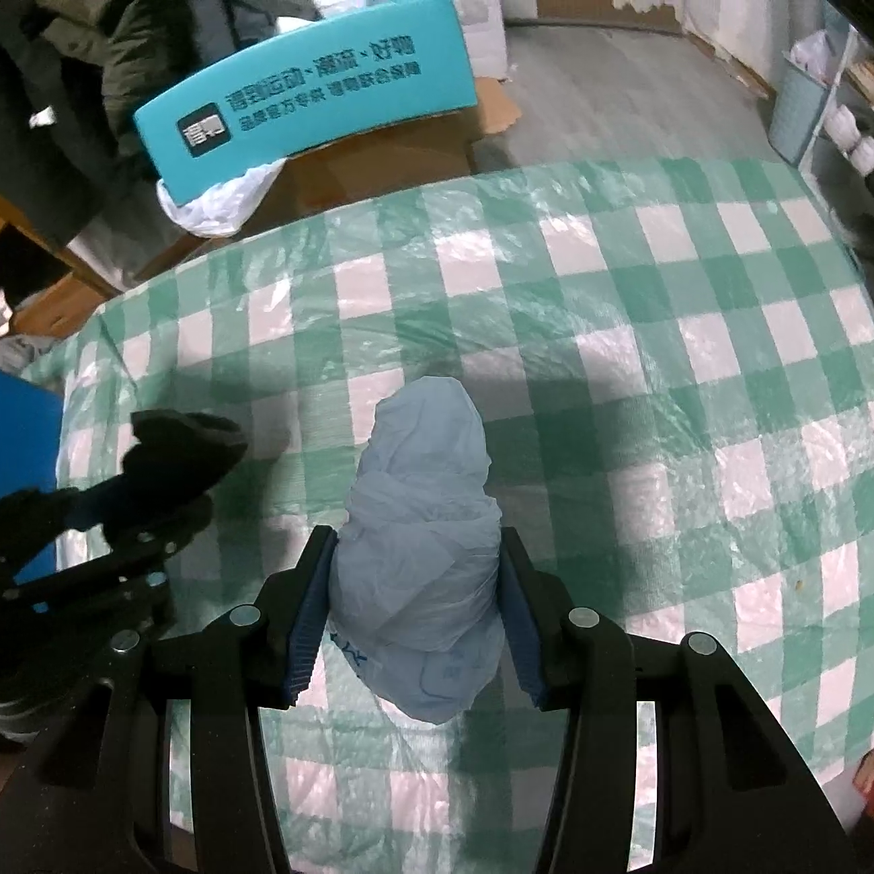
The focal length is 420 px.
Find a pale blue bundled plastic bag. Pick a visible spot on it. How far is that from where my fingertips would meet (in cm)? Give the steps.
Where the fingertips would meet: at (417, 549), depth: about 12.9 cm
Pale blue bundled plastic bag: at (425, 532), depth: about 9.7 cm
Ahead = object depth - fingertip depth = 9.7 - 12.9 = -3.2 cm
Right of the fingertips: about 0.2 cm
Down from the fingertips: about -1.3 cm
Distance = sqrt(ahead^2 + right^2 + down^2) = sqrt((-3.2)^2 + 0.2^2 + (-1.3)^2) = 3.5 cm
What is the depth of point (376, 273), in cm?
21.8
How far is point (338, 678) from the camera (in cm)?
18.0
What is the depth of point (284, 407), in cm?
22.1
